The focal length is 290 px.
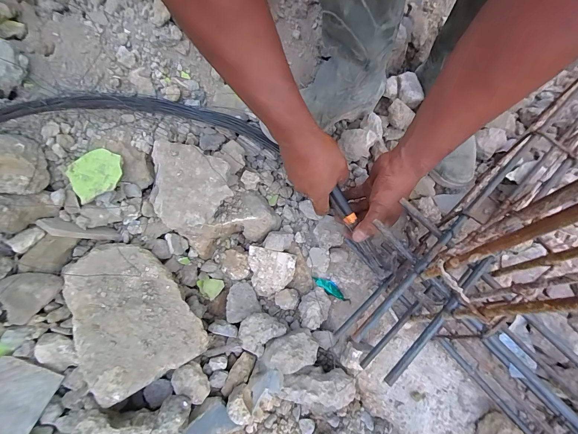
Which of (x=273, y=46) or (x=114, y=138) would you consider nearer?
(x=273, y=46)

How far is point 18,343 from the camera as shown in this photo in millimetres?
375

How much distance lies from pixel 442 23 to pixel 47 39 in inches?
28.66

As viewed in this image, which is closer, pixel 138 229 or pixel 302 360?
pixel 302 360

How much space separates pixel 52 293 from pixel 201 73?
40.8 centimetres

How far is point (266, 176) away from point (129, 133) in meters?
0.231

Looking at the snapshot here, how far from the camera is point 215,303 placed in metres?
0.479

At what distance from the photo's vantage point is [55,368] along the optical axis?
1.278ft

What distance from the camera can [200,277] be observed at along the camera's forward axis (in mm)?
482

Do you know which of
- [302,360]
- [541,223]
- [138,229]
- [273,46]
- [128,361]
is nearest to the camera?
[541,223]

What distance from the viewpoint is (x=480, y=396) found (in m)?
0.427

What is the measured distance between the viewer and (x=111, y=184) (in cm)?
42.0

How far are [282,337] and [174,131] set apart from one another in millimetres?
372

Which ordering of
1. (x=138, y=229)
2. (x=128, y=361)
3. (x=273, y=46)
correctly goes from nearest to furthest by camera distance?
1. (x=273, y=46)
2. (x=128, y=361)
3. (x=138, y=229)

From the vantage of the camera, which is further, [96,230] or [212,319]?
[212,319]

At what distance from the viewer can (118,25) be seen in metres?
0.486

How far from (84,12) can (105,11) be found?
31 mm

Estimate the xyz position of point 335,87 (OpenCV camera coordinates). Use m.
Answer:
(0.078, -0.218, 0.491)

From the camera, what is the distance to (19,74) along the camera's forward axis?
1.316ft

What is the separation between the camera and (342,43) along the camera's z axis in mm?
469

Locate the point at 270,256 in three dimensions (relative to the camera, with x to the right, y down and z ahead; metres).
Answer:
(-0.031, 0.066, 0.486)

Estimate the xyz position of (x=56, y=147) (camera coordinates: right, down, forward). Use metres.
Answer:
(-0.328, -0.098, 0.412)

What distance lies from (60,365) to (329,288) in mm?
395
